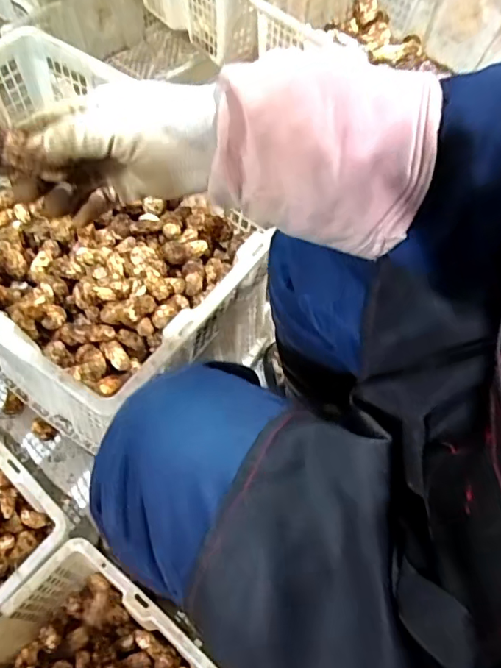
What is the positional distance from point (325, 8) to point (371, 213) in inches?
34.33

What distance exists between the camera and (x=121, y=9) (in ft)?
4.292

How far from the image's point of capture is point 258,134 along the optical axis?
317 millimetres

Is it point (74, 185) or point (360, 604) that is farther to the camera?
point (74, 185)

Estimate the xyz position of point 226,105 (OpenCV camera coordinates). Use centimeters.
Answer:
(-1.6, -13.7, 32.5)

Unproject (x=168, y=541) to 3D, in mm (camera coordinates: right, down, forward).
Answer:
(-51, 128, 308)

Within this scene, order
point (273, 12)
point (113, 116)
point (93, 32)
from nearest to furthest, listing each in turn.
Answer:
point (113, 116) → point (273, 12) → point (93, 32)

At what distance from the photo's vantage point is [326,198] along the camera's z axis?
0.334m

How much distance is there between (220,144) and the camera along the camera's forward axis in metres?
0.328

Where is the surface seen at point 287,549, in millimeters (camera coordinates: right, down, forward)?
(21, 126, 297)

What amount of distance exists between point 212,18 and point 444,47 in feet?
1.445

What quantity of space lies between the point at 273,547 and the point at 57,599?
51.3 centimetres

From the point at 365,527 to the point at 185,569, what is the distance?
4.36 inches

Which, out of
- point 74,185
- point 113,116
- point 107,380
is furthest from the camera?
point 107,380

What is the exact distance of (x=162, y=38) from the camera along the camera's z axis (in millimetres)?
1387

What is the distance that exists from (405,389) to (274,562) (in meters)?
0.165

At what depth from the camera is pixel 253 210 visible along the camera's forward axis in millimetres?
354

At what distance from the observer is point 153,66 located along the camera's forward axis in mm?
1333

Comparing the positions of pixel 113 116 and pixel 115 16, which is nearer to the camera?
pixel 113 116

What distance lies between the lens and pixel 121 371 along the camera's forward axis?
0.542m

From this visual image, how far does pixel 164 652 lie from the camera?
638 mm

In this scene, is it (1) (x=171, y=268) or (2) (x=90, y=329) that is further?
(1) (x=171, y=268)

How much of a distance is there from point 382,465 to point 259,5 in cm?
84.2
